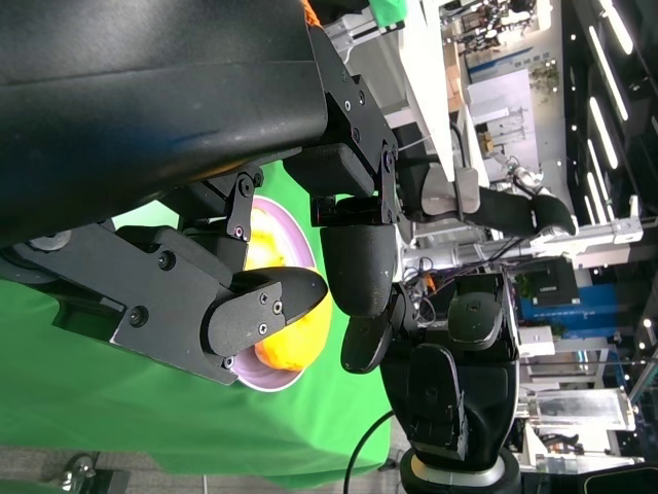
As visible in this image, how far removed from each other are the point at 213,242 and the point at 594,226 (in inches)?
105.63

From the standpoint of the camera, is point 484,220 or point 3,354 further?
point 484,220

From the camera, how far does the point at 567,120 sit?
547.3 centimetres

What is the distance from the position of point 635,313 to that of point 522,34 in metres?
3.99

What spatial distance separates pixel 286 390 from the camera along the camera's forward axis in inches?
17.77

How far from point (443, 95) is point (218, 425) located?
1.49m

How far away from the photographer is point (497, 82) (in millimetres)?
5415

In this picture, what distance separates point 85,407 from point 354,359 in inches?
10.32

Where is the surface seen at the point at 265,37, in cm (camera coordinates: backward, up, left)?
(-8.9, 4.7, 1.6)

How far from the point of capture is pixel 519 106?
5.48 metres

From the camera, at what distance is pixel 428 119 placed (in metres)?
1.26

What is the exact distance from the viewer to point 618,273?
18.391 ft

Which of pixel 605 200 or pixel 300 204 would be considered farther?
pixel 605 200

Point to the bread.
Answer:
(293, 333)

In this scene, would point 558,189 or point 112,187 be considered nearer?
point 112,187

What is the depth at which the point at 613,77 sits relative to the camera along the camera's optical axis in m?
4.89

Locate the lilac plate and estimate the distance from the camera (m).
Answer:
(269, 378), 0.403 m

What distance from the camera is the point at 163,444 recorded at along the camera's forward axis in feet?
1.43

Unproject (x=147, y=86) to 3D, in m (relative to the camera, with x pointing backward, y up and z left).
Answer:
(-0.069, 0.028, 0.033)
